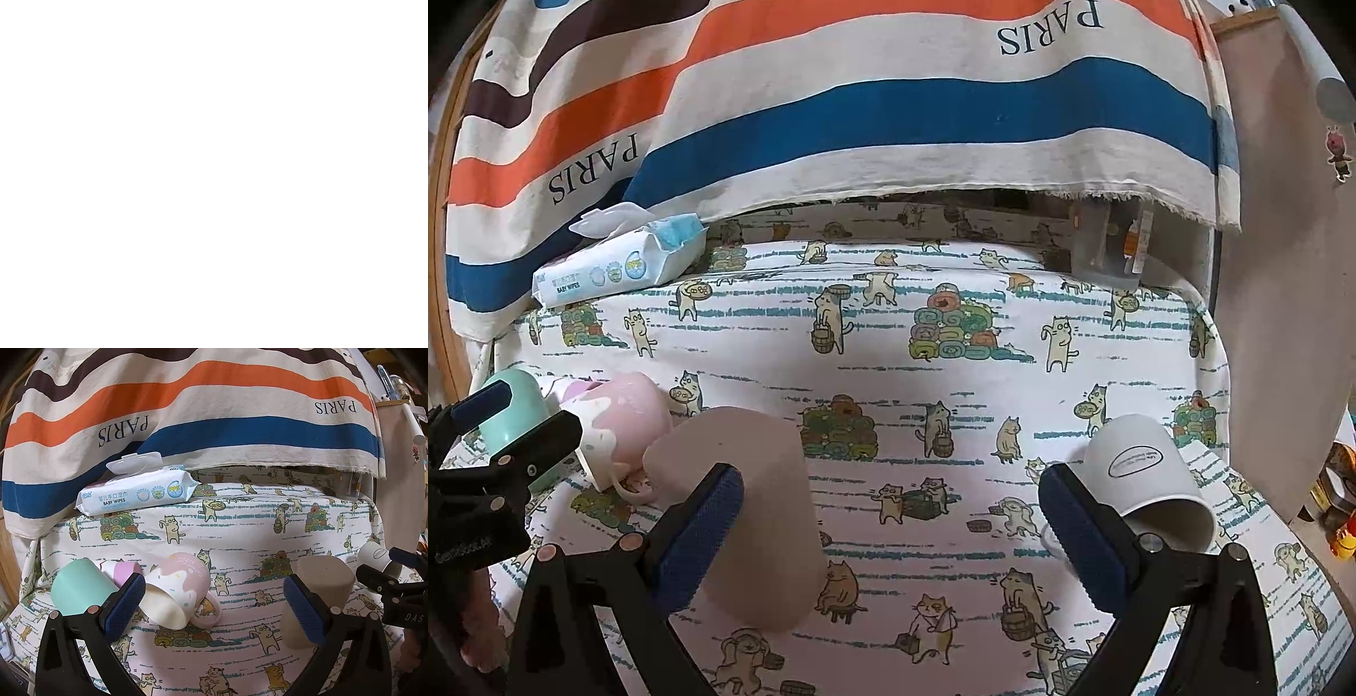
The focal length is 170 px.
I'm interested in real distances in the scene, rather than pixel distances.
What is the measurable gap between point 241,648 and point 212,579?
151mm

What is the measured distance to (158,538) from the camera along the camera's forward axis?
0.882 feet

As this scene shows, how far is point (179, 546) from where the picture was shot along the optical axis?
0.279 meters

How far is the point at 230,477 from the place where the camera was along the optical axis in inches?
16.20

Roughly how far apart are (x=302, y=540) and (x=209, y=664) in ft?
0.947

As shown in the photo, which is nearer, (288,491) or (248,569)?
(248,569)

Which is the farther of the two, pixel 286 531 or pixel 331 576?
pixel 286 531

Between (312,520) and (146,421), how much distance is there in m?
0.400

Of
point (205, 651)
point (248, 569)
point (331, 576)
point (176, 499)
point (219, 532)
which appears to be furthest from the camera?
point (248, 569)

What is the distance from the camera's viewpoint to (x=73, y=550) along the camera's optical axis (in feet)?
0.794

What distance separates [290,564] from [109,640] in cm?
34.2

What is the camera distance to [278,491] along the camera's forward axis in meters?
0.366

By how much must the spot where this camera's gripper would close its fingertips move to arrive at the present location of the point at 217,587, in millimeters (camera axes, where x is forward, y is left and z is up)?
(154, -9, -75)

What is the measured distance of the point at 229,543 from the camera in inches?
11.29

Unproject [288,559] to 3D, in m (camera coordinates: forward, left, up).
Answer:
(0.315, -0.159, -0.069)

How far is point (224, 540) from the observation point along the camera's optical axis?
28.4 centimetres

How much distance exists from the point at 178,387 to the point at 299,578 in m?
0.362

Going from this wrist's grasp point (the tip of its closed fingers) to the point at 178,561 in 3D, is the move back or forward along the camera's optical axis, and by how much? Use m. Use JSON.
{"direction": "forward", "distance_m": 0.086}

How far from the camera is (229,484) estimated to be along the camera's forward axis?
36.7cm

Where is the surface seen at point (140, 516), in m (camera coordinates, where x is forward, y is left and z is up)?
(0.253, 0.120, 0.017)

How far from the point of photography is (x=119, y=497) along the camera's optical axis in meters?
0.222

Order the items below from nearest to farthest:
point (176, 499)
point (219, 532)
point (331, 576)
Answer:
1. point (331, 576)
2. point (176, 499)
3. point (219, 532)

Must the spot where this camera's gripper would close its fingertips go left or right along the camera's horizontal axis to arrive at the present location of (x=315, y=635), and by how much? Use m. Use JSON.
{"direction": "right", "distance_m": 0.051}

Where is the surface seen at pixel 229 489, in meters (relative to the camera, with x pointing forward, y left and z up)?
(0.354, -0.036, 0.081)

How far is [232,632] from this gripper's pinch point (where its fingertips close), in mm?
121

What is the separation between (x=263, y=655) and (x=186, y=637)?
0.327 feet
